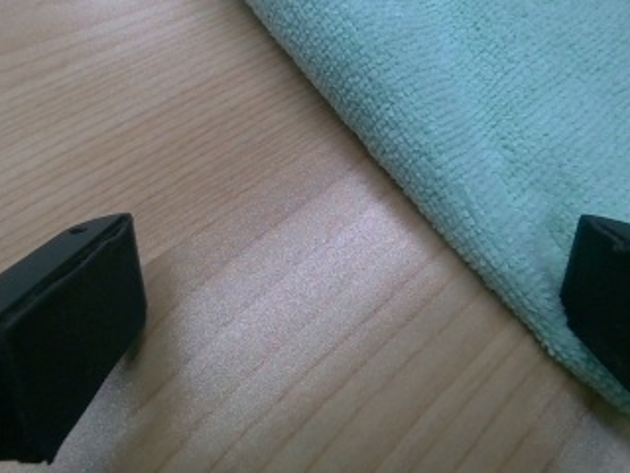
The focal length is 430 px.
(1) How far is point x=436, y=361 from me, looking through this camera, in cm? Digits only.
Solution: 9.2
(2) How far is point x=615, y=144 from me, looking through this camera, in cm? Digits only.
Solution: 10.1
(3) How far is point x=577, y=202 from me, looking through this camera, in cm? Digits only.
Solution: 9.4
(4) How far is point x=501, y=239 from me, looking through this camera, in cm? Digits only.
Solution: 8.8
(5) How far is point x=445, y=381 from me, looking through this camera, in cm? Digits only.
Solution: 9.1
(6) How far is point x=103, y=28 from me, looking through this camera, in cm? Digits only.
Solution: 13.1
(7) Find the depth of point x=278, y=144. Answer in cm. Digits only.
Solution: 11.5
